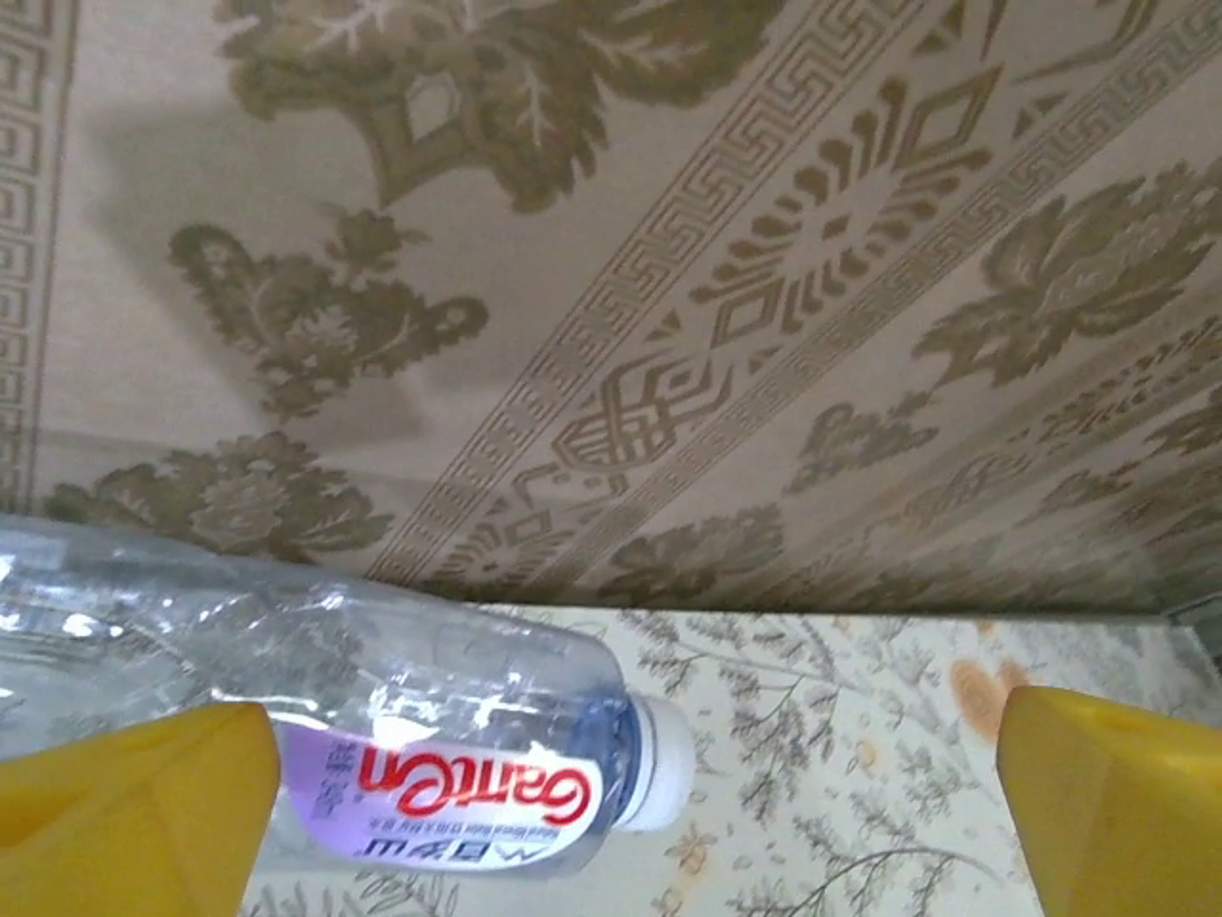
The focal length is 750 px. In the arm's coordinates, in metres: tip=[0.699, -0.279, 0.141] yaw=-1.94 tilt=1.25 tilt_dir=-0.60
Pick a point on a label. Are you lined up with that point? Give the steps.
Label: at (426, 803)
Where the gripper would land if it went straight down: (428, 849)
Gap right in the image ~ -0.003 m
Gap up in the image ~ 0.007 m
Image right, in the arm's axes = (cos(yaw), sin(yaw)) = (cos(-1.94), sin(-1.94)) = (-0.361, -0.933)
Image up, in the arm's axes = (-sin(yaw), cos(yaw)) = (0.933, -0.361)
Move = gap right * image right + gap up * image up = -0.003 * (-0.361, -0.933) + 0.007 * (0.933, -0.361) = (0.008, 0.000) m
Target = tip + move = (0.699, -0.279) + (0.008, 0.000) = (0.707, -0.279) m
Distance to move = sqrt(0.008**2 + 0.000**2) = 0.008 m
Lined up (within 0.02 m)? 0.008 < 0.02, so yes
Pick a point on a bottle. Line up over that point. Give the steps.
Bottle: at (134, 631)
Where the gripper would land if it went straight down: (428, 849)
Gap right in the image ~ -0.061 m
Gap up in the image ~ 0.043 m
Image right, in the arm's axes = (cos(yaw), sin(yaw)) = (cos(-1.94), sin(-1.94)) = (-0.361, -0.933)
Image up, in the arm's axes = (-sin(yaw), cos(yaw)) = (0.933, -0.361)
Move = gap right * image right + gap up * image up = -0.061 * (-0.361, -0.933) + 0.043 * (0.933, -0.361) = (0.062, 0.041) m
Target = tip + move = (0.699, -0.279) + (0.062, 0.041) = (0.761, -0.238) m
Distance to move = sqrt(0.062**2 + 0.041**2) = 0.074 m
Lined up before the move (within 0.02 m)? 0.074 >= 0.02, so no
